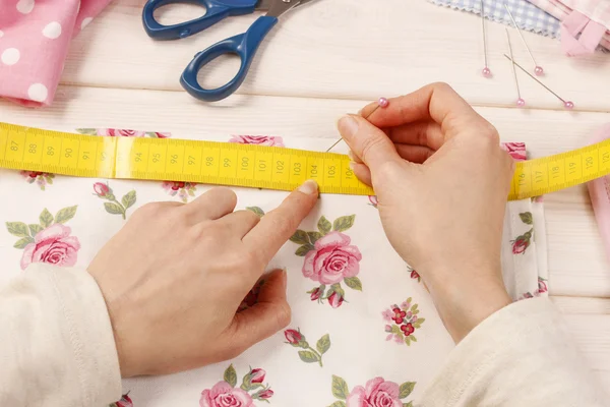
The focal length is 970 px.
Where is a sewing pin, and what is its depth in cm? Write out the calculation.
Location: (520, 99)
Opposite edges: (506, 28), (522, 107)
Apparent span = sqrt((522 - 506)**2 + (107 - 28)**2) = 81 px
Physical span ~ 4.6 cm
Depth = focal length * physical span / apparent span = 970 * 4.6 / 81 = 55.1 cm
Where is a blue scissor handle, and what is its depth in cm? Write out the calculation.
Location: (223, 48)
Opposite edges: (189, 93), (277, 17)
Apparent span = sqrt((277 - 189)**2 + (93 - 17)**2) = 116 px
Physical span ~ 6.6 cm
Depth = focal length * physical span / apparent span = 970 * 6.6 / 116 = 55.2 cm
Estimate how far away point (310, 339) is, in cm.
51.2
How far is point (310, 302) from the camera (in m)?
0.519
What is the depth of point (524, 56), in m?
0.572
